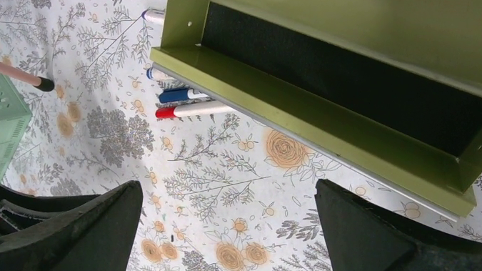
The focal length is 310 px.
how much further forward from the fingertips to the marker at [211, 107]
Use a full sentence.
Depth-wise, along the approach, the marker at [211, 107] lies in front of the fingers by 15.6 centimeters.

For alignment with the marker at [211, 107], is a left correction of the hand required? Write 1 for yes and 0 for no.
1

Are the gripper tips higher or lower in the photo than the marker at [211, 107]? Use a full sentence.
The gripper tips are lower in the photo.

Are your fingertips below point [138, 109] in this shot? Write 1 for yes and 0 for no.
1.

